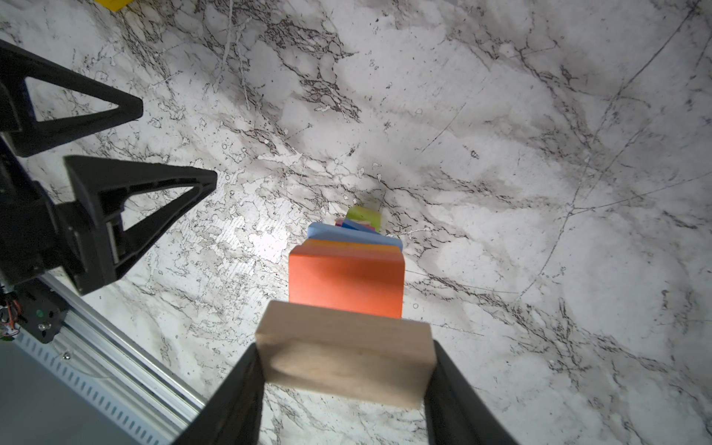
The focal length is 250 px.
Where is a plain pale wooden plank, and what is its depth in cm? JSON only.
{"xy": [339, 353], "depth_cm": 8.0}
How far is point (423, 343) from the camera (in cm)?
8.2
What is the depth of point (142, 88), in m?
0.27
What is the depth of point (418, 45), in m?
0.22
